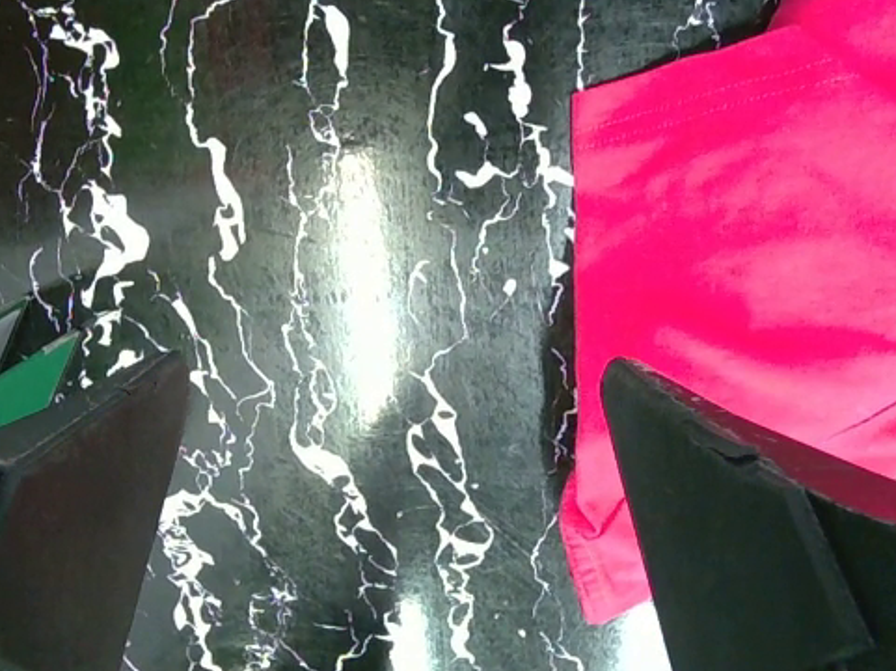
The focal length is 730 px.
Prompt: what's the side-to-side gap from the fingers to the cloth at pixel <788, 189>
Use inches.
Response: right: 5.2 inches

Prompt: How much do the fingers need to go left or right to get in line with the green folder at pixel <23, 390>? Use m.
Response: left: 0.159 metres

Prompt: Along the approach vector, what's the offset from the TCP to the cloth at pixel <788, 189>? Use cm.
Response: 10.1 centimetres

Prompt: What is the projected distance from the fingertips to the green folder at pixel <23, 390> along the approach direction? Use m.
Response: 0.079 metres

